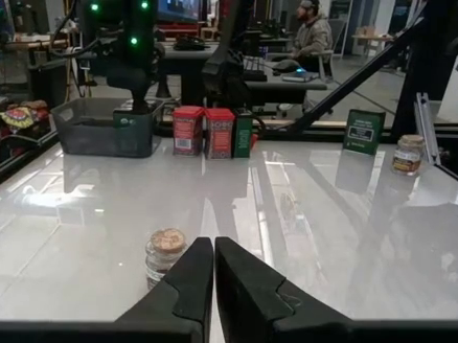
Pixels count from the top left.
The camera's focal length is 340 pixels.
(1) In the approach direction, what's the distance between the fingertips and the cork-topped jar @ x=166, y=245, in centimetres?
Solution: 15.3
(2) In the left-right direction, how far is the cork-topped jar @ x=166, y=245 from the fingers, in centimetres?
Solution: left: 2.4
